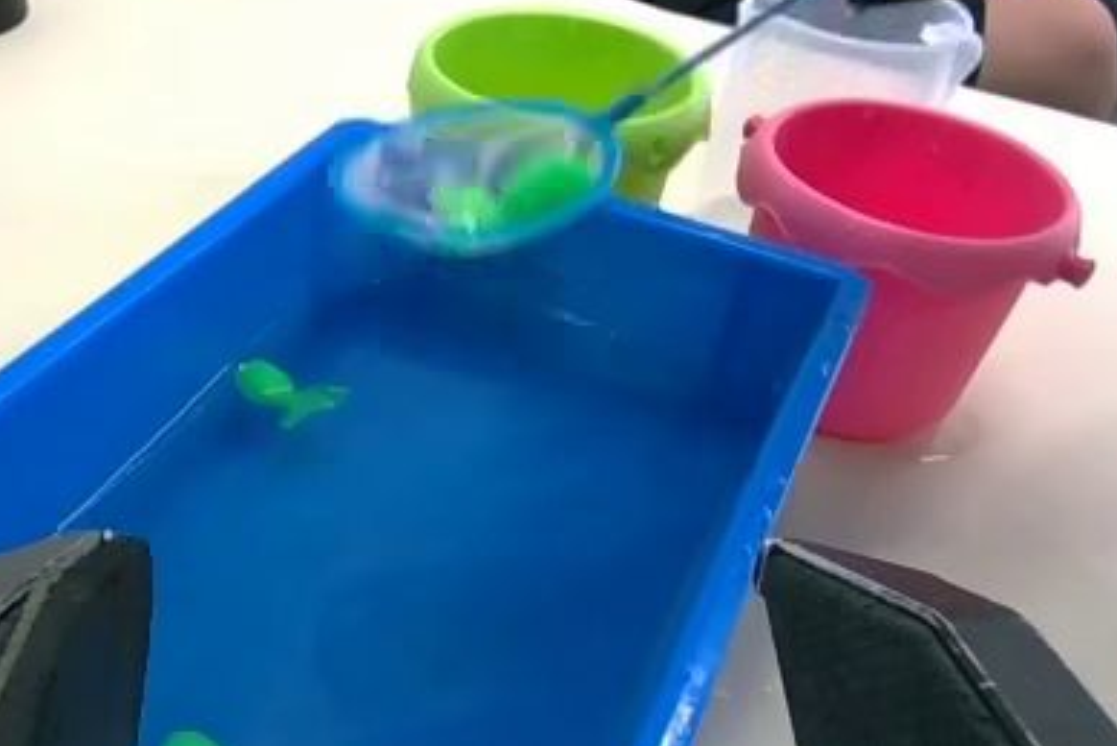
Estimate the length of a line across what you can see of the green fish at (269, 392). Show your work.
Physical size: about 3.0 cm
Edges: (234, 381), (325, 411)
Apparent size = sqrt((325 - 234)^2 + (411 - 381)^2) = 96 px
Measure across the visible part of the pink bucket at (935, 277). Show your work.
Physical size: about 9.8 cm
Edges: (873, 102), (970, 376)
Apparent size = sqrt((970 - 873)^2 + (376 - 102)^2) = 291 px
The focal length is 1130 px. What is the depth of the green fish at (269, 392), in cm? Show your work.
Distance = focal length * physical size / apparent size = 1130 * 3.0 / 96 = 35.3 cm
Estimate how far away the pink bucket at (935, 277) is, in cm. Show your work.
Distance = focal length * physical size / apparent size = 1130 * 9.8 / 291 = 38.1 cm
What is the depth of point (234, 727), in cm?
26.0
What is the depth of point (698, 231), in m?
0.340
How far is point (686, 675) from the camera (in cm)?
21.1
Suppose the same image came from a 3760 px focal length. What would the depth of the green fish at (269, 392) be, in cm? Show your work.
Distance = focal length * physical size / apparent size = 3760 * 3.0 / 96 = 117.5 cm
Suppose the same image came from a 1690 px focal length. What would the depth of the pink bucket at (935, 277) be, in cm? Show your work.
Distance = focal length * physical size / apparent size = 1690 * 9.8 / 291 = 56.9 cm
